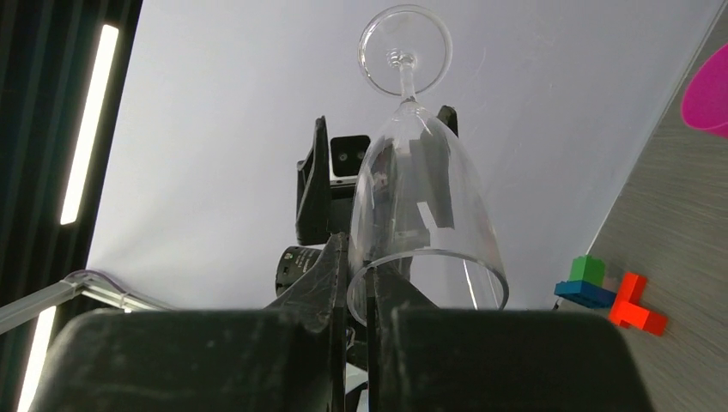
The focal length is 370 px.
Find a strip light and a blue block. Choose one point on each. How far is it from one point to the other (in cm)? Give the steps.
Strip light: pixel (110, 32), depth ≈ 199.0 cm
Blue block: pixel (587, 295), depth ≈ 53.7 cm
Difference across the image ≈ 202.2 cm
Depth difference = 199.0 − 53.7 = 145.3 cm
Total distance = √(difference across the image² + depth difference²) = √(202.2² + 145.3²) = 249.0 cm
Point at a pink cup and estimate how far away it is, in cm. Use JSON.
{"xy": [706, 92], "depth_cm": 32.6}
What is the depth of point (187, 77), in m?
0.71
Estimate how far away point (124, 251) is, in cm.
80.0
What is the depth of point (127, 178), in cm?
76.0
